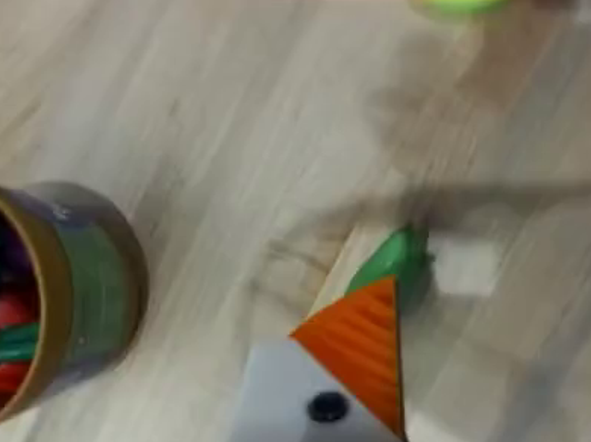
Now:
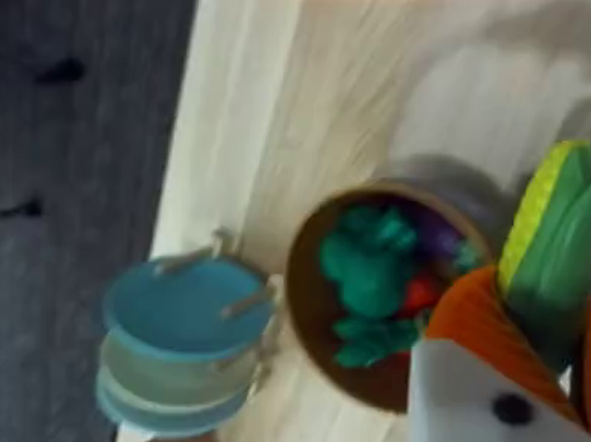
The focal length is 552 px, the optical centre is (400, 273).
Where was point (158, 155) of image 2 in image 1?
out of view
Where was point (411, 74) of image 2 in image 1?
[47, 105]
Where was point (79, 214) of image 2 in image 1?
out of view
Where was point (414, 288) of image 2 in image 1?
out of view
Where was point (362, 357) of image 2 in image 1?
out of view
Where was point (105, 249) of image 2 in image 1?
out of view
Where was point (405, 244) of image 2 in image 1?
out of view
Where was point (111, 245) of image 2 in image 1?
out of view
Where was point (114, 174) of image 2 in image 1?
out of view
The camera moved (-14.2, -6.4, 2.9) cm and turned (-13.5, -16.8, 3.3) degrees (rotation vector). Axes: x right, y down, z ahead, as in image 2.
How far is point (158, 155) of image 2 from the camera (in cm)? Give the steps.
In image 1: out of view, so can't triangulate
Depth ≈ 166.9 cm
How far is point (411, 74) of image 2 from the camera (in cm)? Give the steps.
In image 1: (47, 105)
Lens distortion: small
Corrected for the turn = (47, 105) rotated by (13.5, 16.8, -3.3) degrees = (211, 0)
Parallax in x = 211 − 411 = -200 px
Pixels from centre = 211 − 400 = -189 px
Depth = (focal length × move right − pixels from centre × move ahead) / parallax = (552 × (-14.2) − (-189) × 2.9) / (-200) = (-7838.4 − (-548.1)) / (-200) = -7290.3 / (-200) = 36.5 cm
